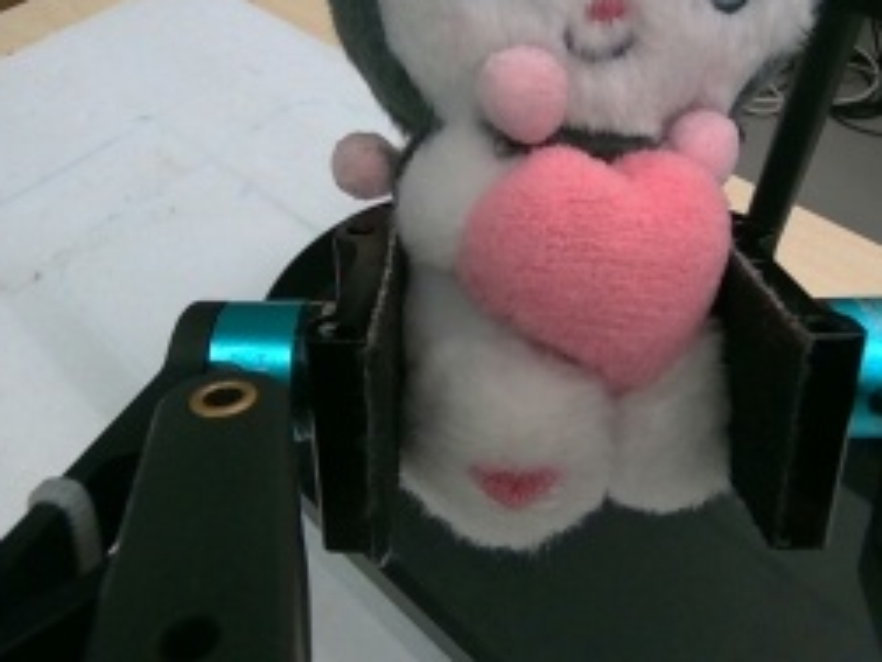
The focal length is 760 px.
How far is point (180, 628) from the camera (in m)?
0.05
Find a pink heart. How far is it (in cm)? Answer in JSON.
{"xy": [600, 253], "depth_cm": 7.7}
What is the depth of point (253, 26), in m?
0.48
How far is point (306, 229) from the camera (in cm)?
35.4
